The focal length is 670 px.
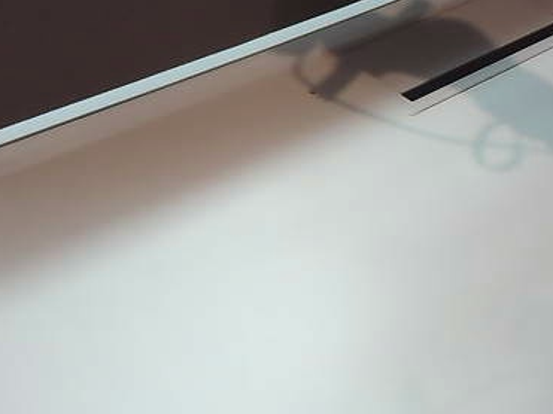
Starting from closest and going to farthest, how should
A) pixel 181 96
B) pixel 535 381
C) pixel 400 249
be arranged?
pixel 535 381
pixel 400 249
pixel 181 96

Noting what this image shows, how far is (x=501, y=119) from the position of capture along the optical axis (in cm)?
54.9

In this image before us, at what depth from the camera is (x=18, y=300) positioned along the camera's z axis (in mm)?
420

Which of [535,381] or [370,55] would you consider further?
[370,55]

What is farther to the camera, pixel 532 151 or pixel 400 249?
pixel 532 151

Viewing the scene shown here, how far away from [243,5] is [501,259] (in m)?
0.30

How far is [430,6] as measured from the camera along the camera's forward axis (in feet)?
2.26

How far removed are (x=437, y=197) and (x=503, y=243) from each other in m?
0.06

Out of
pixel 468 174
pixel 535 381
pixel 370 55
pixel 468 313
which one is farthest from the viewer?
pixel 370 55

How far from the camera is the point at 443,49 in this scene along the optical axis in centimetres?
62.8

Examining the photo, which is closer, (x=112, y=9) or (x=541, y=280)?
(x=541, y=280)

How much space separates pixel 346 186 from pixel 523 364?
0.18m

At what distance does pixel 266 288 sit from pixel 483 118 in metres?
0.25

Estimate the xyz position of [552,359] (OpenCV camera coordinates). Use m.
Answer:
(0.159, 0.088, 0.381)

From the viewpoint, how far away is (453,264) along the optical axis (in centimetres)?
43.6

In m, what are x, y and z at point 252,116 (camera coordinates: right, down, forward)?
(-0.019, -0.073, 0.556)

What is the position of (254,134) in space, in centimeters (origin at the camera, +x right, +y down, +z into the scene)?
(-1.7, -5.7, 53.7)

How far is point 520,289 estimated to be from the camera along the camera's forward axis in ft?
1.38

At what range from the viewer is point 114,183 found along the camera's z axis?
0.50 meters

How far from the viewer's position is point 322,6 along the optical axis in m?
0.62

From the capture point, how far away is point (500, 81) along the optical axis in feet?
1.94

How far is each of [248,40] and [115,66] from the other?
123mm

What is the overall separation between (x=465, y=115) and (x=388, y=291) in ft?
0.67
